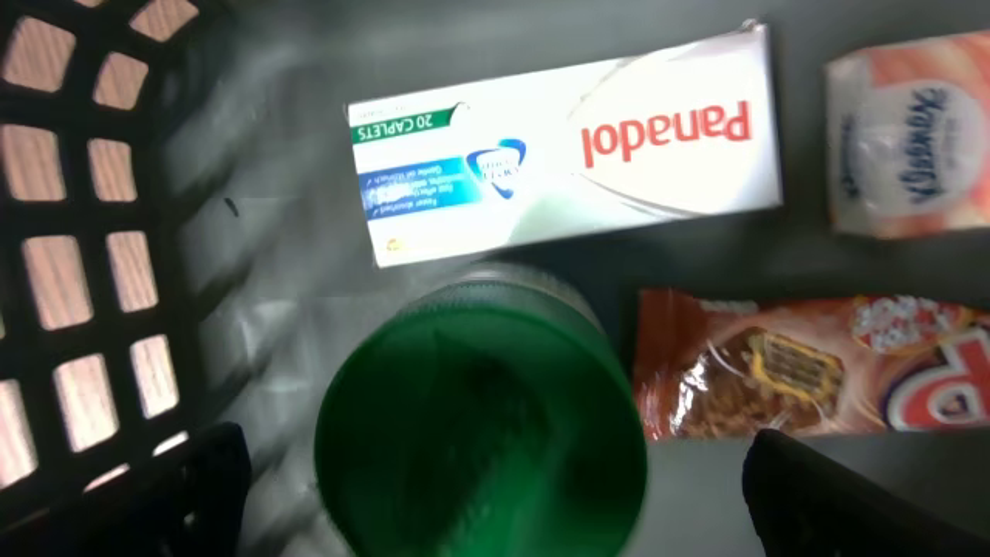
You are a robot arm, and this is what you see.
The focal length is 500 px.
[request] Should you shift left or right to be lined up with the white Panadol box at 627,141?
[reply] For alignment with the white Panadol box at 627,141, the direction of travel is right.
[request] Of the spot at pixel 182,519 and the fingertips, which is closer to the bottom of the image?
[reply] The spot at pixel 182,519 is closer to the bottom edge than the fingertips.
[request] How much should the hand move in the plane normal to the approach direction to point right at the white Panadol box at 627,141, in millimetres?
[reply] The alignment correction needed for the white Panadol box at 627,141 in the tool frame is 37 mm right and 44 mm up.
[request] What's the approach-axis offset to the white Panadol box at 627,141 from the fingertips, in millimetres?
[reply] In the gripper's forward direction, the gap from the tips to the white Panadol box at 627,141 measures 75 mm.
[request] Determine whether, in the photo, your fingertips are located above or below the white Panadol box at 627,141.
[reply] In the photo, the fingertips are below the white Panadol box at 627,141.
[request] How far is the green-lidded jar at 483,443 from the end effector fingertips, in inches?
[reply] Distance from the claw tips to the green-lidded jar at 483,443 is estimated at 0.3 in.
